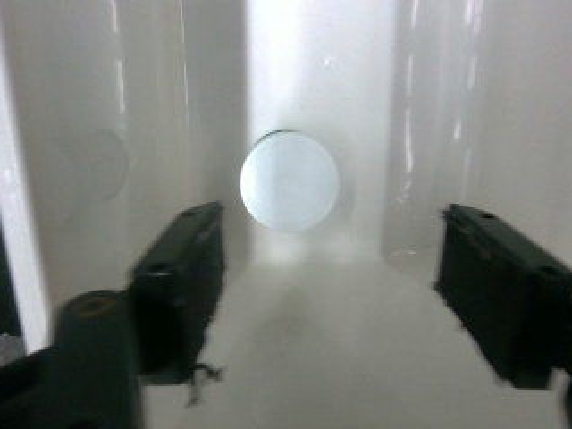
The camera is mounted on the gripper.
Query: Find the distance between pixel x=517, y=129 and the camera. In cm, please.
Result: 21.4 cm
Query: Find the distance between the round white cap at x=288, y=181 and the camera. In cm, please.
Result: 16.9 cm
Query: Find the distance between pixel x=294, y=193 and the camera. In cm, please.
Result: 17.0 cm
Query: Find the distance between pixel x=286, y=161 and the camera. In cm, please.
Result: 16.7 cm
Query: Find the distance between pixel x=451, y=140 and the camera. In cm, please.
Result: 21.5 cm
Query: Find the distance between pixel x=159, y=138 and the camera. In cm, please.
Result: 20.8 cm
